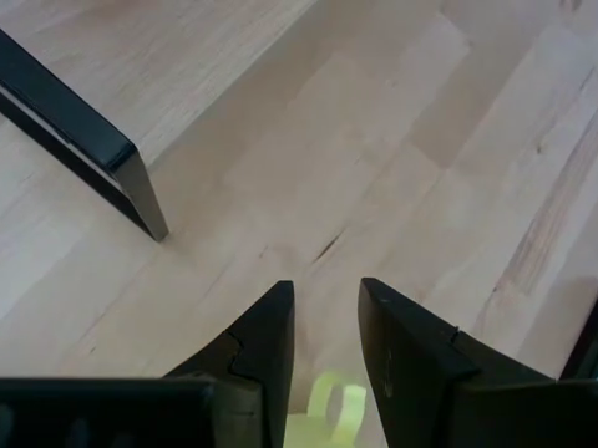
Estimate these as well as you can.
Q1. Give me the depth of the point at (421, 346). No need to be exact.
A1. Roughly 7 cm

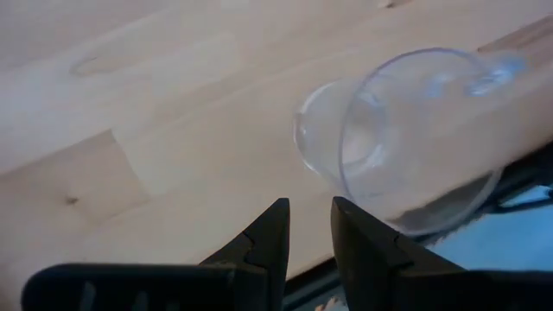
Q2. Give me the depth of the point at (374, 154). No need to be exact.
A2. Roughly 19 cm

